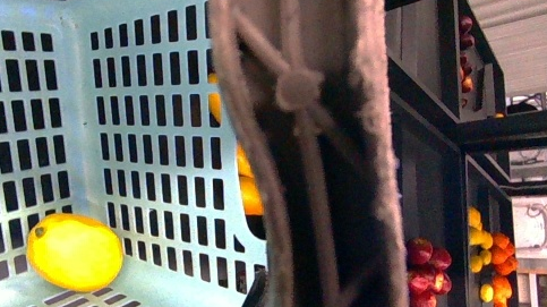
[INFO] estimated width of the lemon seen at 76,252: 6.7cm
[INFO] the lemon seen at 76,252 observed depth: 31.6cm
